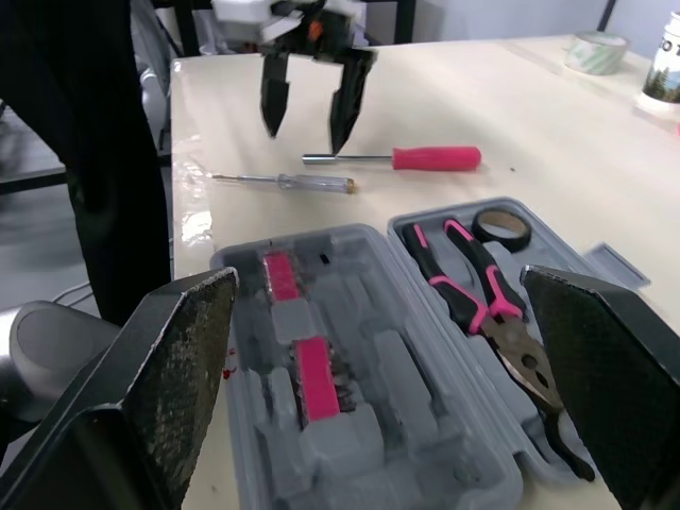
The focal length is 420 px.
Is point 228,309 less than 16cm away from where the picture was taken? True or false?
True.
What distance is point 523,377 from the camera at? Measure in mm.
217mm.
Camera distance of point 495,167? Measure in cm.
39.8cm.
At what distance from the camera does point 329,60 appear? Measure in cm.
31.4cm.
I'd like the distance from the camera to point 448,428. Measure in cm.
20.1cm.
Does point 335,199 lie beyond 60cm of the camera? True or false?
False.
